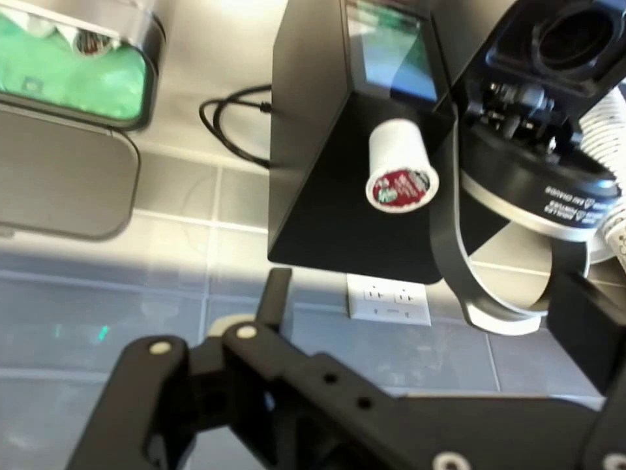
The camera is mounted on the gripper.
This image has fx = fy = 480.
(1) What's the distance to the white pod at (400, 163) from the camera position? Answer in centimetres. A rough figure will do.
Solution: 29cm.
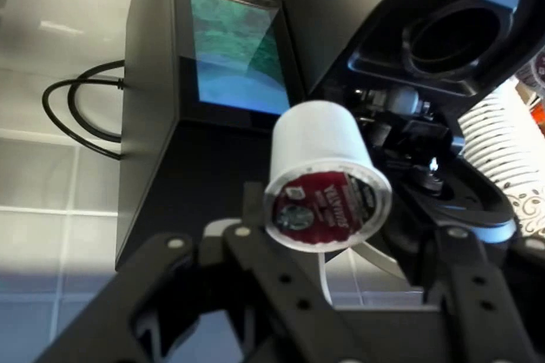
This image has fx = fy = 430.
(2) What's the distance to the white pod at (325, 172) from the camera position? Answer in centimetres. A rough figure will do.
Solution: 15cm.
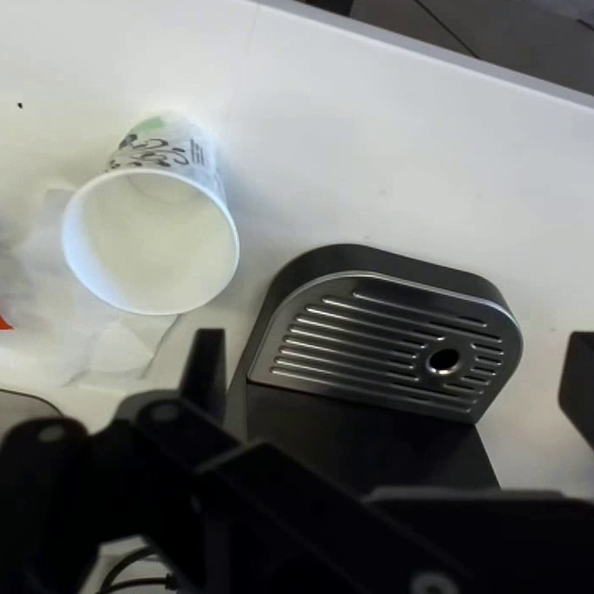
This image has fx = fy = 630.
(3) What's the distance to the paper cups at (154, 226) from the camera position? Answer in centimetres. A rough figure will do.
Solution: 38cm.
